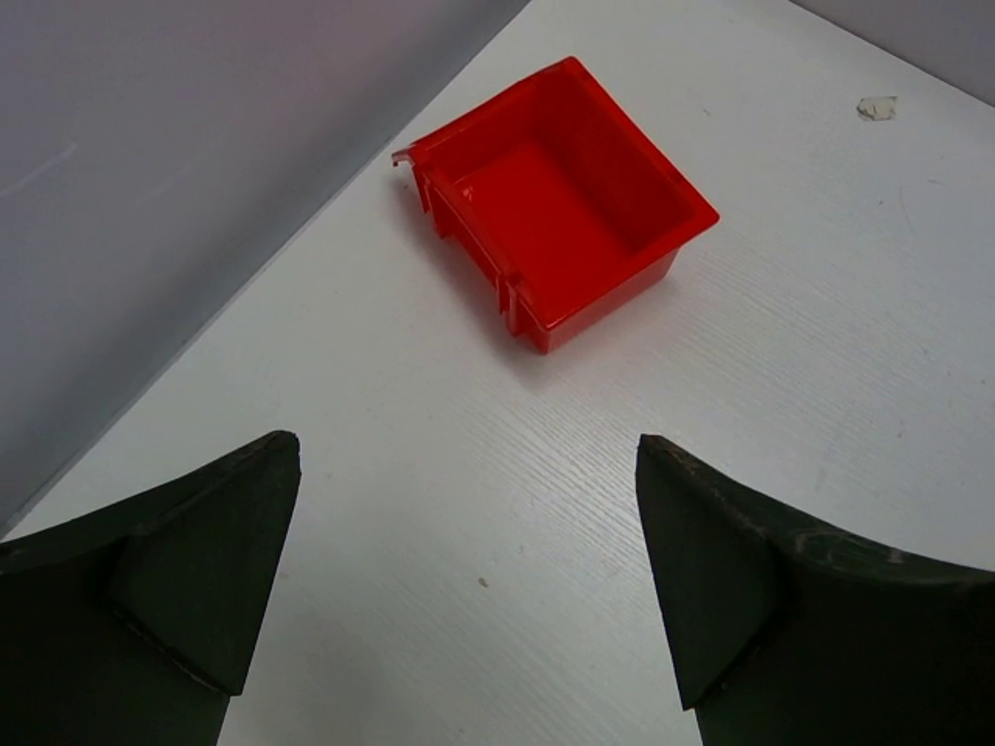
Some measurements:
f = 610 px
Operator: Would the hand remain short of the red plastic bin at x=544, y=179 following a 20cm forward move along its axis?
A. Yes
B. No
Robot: A
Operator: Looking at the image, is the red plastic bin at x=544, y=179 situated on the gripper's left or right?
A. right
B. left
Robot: A
